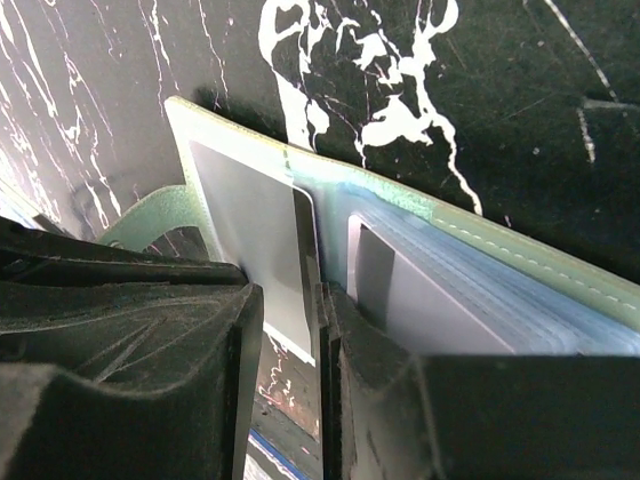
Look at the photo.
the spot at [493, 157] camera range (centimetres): 9.0
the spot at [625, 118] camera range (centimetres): 7.1
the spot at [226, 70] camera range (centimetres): 13.2
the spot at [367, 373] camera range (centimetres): 7.3
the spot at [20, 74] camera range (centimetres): 26.4
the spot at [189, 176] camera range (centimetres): 17.1
